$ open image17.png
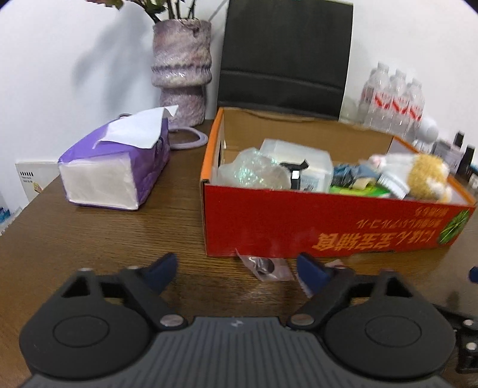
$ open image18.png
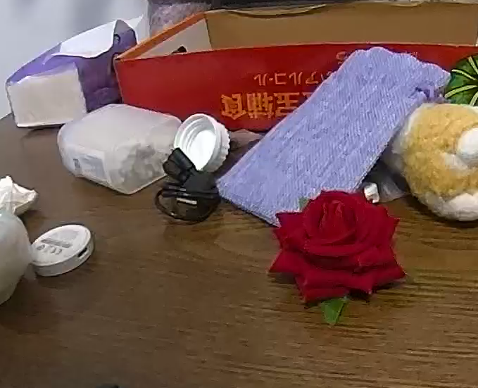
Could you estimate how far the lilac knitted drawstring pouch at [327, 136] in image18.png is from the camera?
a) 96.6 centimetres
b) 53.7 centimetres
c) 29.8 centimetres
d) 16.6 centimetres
c
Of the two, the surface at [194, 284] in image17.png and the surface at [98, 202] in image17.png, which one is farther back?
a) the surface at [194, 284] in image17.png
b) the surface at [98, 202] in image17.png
b
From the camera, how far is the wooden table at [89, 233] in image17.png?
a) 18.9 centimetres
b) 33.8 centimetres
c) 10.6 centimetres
a
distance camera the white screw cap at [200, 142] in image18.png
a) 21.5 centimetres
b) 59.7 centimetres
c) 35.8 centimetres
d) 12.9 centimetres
c
